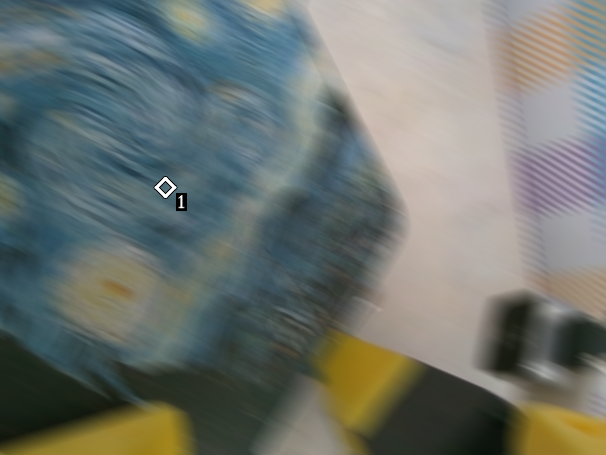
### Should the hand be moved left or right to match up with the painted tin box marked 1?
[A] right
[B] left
[B]

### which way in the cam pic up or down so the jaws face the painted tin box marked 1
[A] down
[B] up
[B]

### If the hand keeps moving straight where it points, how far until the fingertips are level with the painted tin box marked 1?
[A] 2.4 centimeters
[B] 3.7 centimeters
[B]

